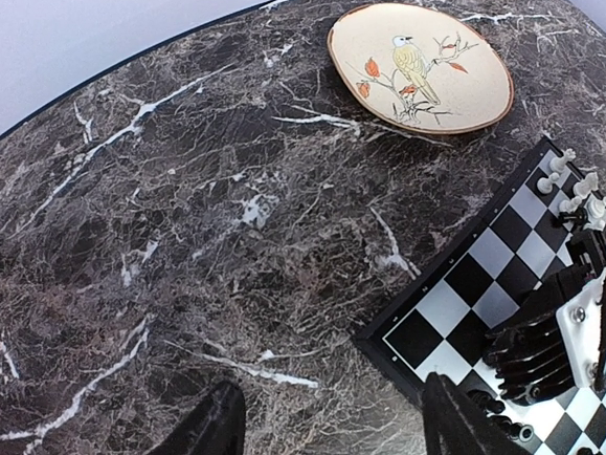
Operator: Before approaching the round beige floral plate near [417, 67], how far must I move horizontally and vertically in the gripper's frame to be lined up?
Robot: 9cm to the right; 8cm up
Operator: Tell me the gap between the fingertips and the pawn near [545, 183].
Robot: ~29cm
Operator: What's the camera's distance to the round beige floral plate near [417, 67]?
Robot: ~35cm
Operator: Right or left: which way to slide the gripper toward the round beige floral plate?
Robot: right
